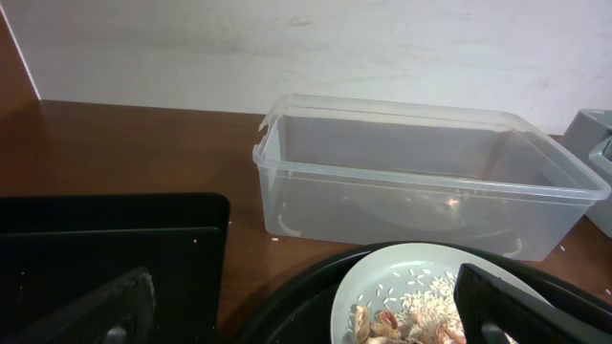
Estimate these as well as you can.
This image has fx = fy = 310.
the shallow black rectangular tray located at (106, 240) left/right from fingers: left 20.5 centimetres
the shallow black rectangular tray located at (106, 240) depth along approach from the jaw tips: 18.1 centimetres
